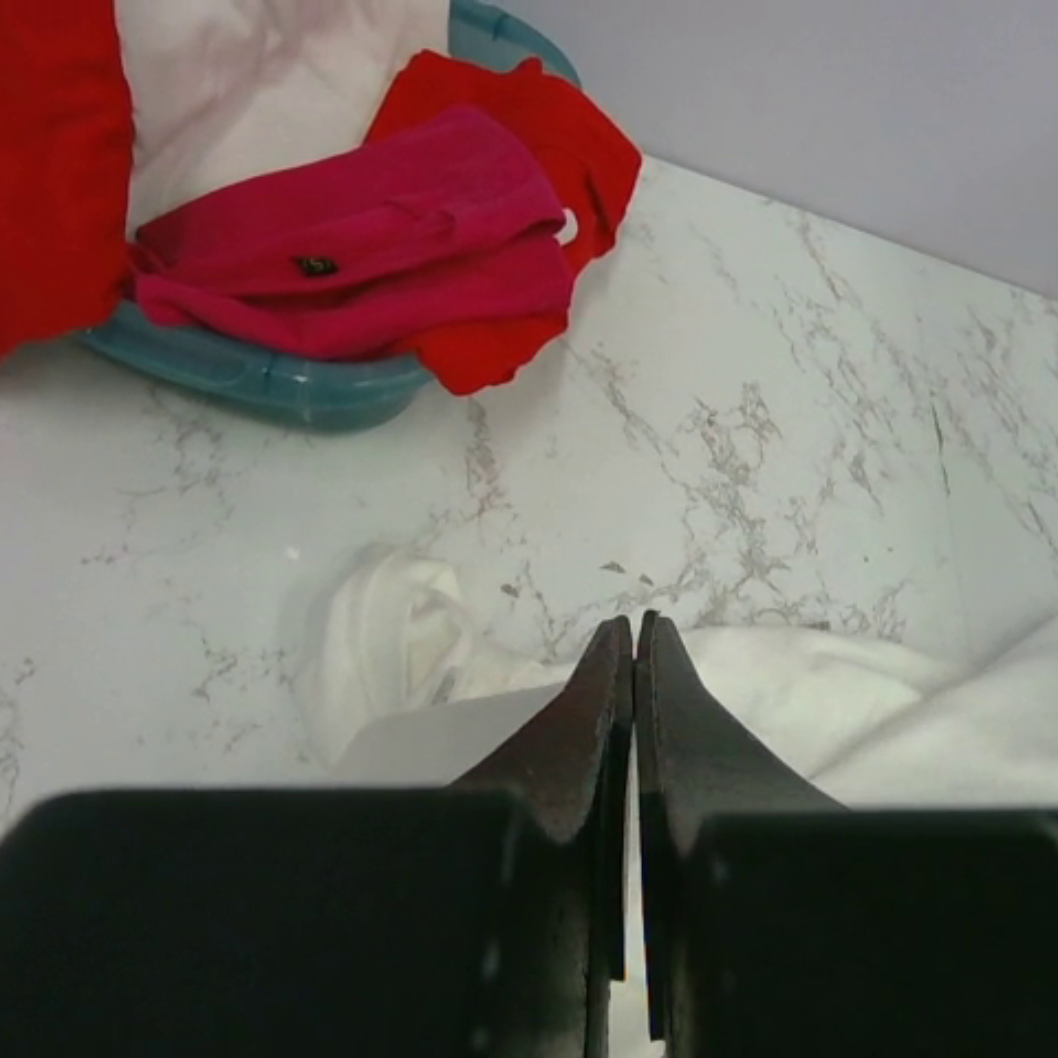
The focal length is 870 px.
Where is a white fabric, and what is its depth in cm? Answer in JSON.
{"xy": [247, 87], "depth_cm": 50.9}
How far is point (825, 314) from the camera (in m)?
0.673
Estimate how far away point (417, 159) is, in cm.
49.0
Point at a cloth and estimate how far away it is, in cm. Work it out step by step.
Location: (419, 230)
Opposite edges: (138, 297), (556, 196)
Size in the image = √((556 - 138)² + (297 - 196)²) = 430 px
Actual size ≈ 19.7 cm
Depth = focal length · actual size / size in the image = 870 · 19.7 / 430 = 39.9 cm
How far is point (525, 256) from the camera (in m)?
0.420
